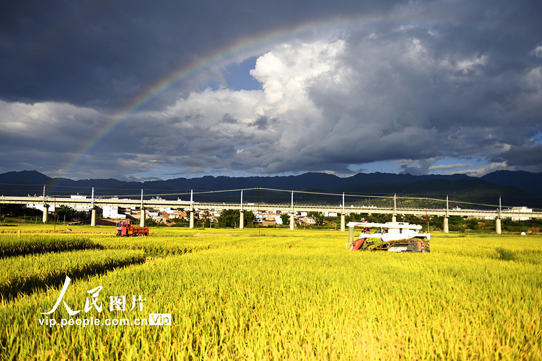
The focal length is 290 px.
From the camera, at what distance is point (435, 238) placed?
152 feet

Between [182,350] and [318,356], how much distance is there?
7.00 feet

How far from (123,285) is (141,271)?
2651 millimetres

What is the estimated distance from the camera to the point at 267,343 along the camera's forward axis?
495cm

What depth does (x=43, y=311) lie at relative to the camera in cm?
611

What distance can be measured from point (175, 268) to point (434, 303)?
924 cm

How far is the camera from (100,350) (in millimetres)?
4355

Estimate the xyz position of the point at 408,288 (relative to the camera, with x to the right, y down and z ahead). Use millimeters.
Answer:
(3981, 3145, 8305)

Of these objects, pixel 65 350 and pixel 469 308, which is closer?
pixel 65 350

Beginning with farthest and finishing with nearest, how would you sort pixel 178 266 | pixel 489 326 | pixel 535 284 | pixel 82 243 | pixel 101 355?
pixel 82 243, pixel 178 266, pixel 535 284, pixel 489 326, pixel 101 355

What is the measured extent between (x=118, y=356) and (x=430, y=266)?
12456 millimetres

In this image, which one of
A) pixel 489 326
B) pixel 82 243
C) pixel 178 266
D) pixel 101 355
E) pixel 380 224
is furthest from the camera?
pixel 82 243

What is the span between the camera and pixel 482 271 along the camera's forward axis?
11.3 meters

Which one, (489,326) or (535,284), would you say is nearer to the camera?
(489,326)

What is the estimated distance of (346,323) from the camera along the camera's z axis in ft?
18.1

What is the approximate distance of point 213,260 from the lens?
14.3 metres

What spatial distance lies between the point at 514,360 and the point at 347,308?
9.43 feet

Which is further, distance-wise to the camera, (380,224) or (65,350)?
(380,224)

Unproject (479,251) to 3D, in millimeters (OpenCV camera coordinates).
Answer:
(16705, 5674, 22922)

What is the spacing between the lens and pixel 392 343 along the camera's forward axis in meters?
4.80

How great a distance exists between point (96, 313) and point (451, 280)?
10108 millimetres

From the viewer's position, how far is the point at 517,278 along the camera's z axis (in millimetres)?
10188

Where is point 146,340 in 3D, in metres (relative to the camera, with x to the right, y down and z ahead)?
(-2.07, 2.67, 4.79)
